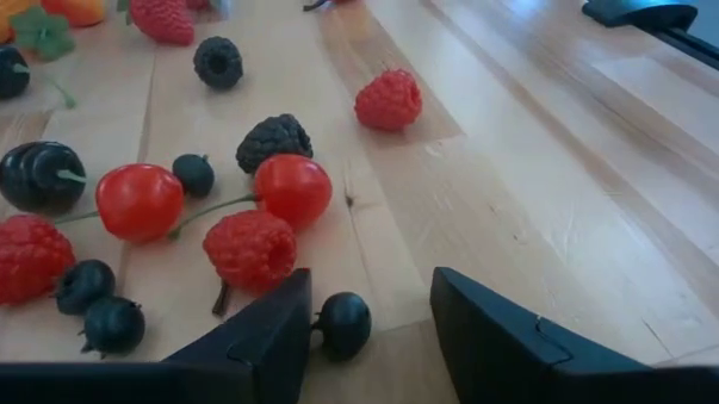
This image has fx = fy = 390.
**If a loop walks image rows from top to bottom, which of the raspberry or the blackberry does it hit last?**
the raspberry

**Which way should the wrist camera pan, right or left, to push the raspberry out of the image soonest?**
right

